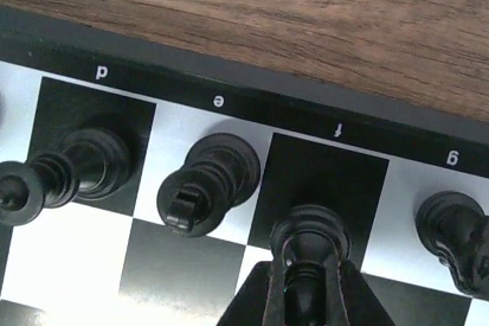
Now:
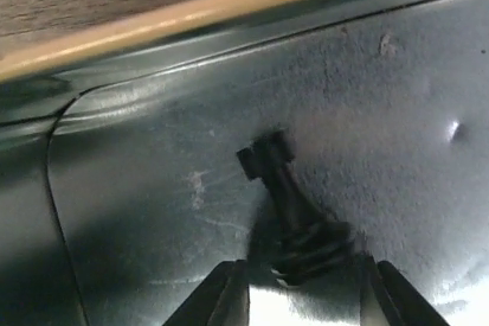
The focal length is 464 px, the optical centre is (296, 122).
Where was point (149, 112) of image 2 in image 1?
out of view
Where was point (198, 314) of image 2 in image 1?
on the gripper
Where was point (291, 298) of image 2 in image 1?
out of view
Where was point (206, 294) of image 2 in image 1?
on the gripper
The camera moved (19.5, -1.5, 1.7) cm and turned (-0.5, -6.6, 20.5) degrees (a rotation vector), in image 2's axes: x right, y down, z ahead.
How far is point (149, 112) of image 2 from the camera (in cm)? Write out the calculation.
Same point in image 1: out of view, so can't triangulate
Estimated depth ≈ 10.4 cm
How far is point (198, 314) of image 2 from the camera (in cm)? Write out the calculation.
Same point in image 1: it moves with the camera, so can't triangulate
Estimated depth ≈ 7.0 cm
